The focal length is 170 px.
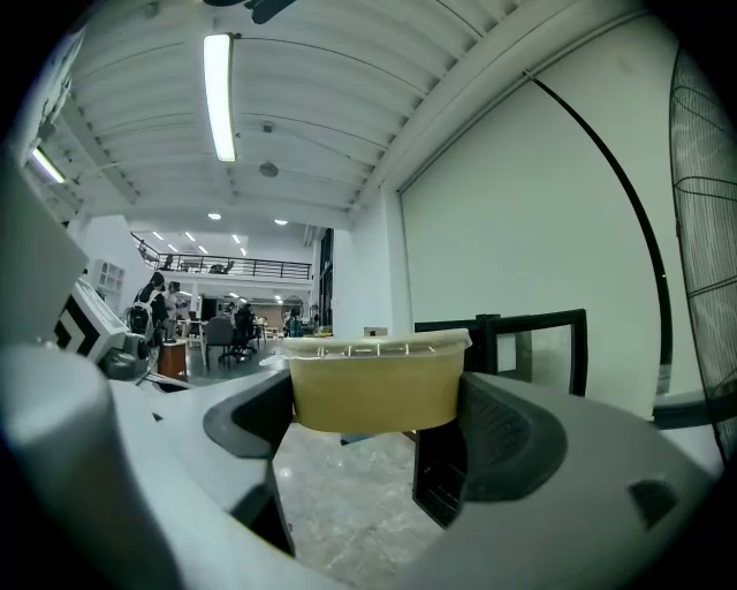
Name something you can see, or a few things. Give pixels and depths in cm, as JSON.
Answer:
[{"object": "container", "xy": [374, 378], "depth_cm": 9.1}]

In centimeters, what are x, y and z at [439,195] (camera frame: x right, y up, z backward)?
(59.1, 81.7, -134.1)

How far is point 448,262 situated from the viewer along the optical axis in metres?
1.263

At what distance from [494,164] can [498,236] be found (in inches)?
20.26

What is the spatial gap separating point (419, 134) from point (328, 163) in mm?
1087

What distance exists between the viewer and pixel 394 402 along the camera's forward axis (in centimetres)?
8.9

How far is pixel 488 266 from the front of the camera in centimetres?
95.8

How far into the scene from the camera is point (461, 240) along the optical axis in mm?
1151

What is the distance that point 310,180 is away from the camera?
79.32 inches

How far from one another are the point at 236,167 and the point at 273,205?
2.527 feet

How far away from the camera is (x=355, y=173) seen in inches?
77.31

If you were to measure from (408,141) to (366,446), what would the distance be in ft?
9.081

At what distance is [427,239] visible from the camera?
58.17 inches

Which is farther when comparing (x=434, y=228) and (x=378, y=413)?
(x=434, y=228)

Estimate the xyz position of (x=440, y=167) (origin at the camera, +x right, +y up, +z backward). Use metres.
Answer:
(0.621, 1.092, -1.309)

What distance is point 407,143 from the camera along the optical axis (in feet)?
4.469

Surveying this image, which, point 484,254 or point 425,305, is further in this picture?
point 425,305

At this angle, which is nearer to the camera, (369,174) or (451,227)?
(451,227)
